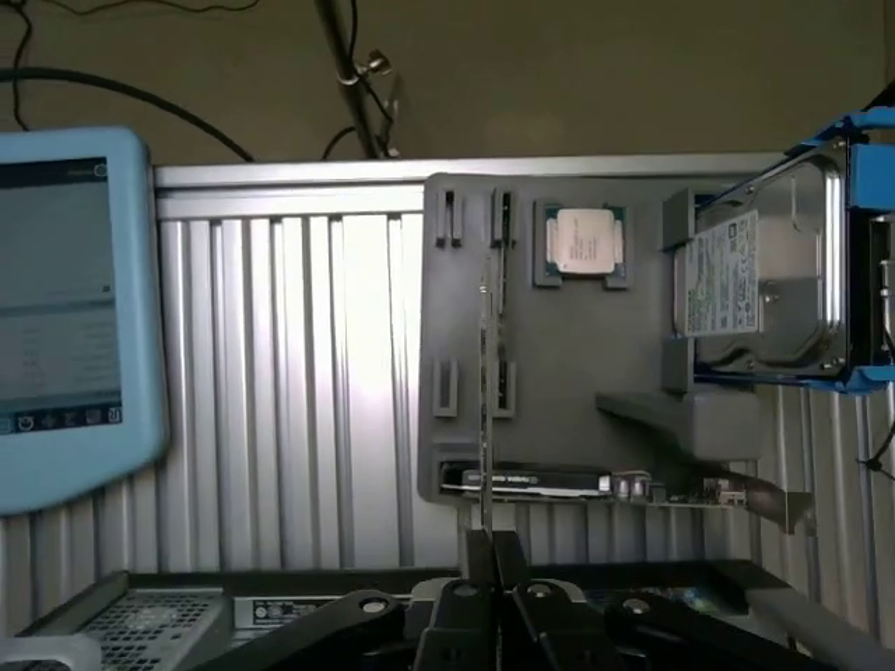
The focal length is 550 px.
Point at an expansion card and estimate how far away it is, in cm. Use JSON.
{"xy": [560, 484], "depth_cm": 28.7}
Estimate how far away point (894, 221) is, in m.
0.221
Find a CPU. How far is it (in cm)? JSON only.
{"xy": [581, 242], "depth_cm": 35.4}
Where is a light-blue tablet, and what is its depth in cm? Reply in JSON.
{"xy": [63, 315], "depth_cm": 33.0}
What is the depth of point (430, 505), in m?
0.367
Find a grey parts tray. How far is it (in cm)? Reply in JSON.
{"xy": [462, 322], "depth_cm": 36.4}
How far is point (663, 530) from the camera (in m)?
0.372
